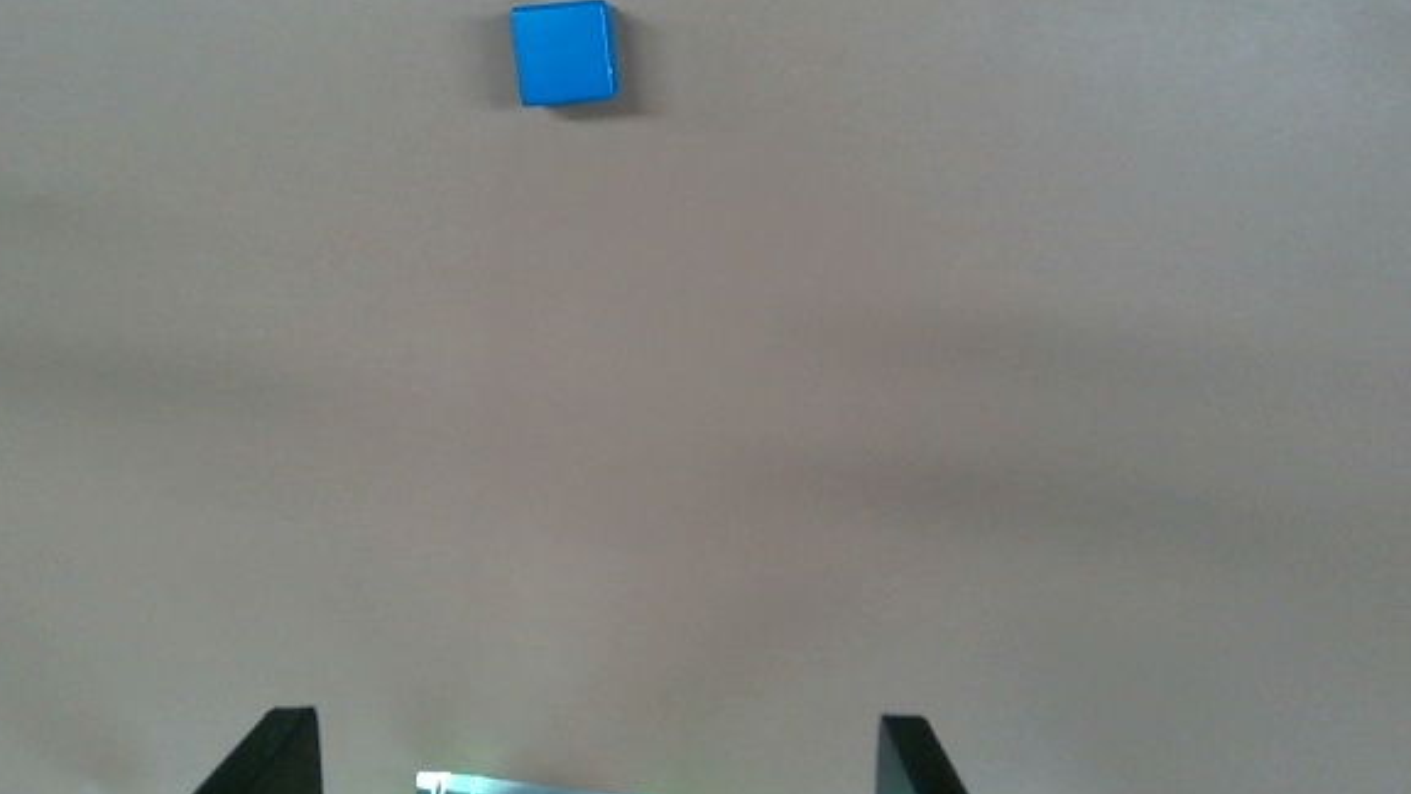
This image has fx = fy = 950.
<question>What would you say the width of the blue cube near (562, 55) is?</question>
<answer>5 cm</answer>
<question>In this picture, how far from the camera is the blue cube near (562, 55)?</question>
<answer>49 cm</answer>
